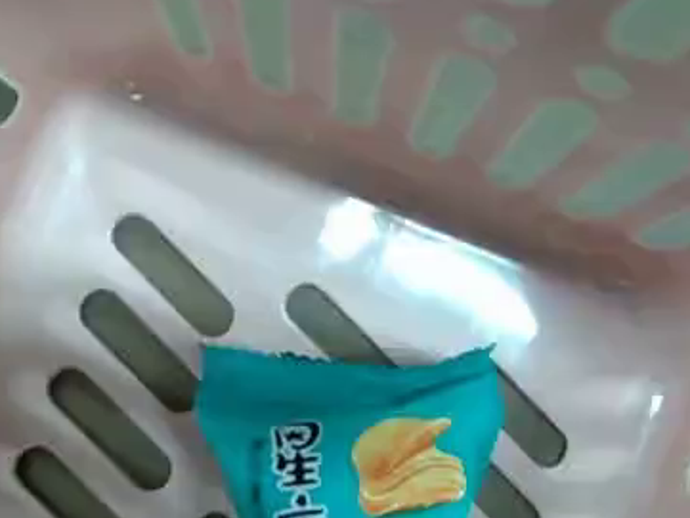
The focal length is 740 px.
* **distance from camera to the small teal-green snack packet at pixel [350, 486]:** 12.1 centimetres
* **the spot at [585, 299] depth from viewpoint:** 16.6 centimetres
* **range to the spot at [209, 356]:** 14.8 centimetres
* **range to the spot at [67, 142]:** 16.5 centimetres
